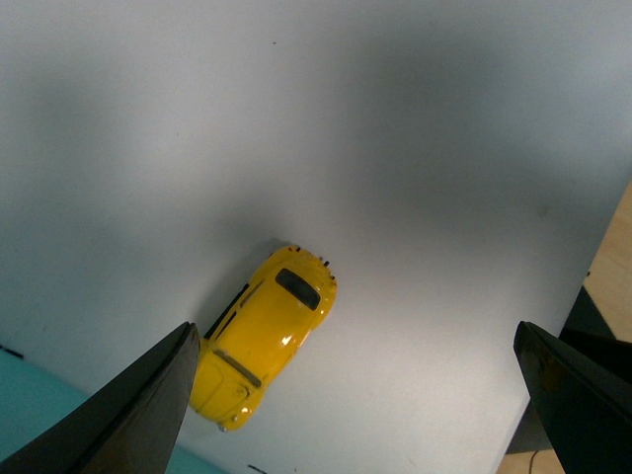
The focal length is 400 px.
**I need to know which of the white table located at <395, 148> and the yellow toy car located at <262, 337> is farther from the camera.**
white table

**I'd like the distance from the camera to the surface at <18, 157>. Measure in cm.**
21.6

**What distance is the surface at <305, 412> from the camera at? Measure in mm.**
222

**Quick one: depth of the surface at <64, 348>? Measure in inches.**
8.4

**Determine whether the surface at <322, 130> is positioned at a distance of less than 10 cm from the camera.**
No

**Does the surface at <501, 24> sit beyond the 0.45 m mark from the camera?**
No

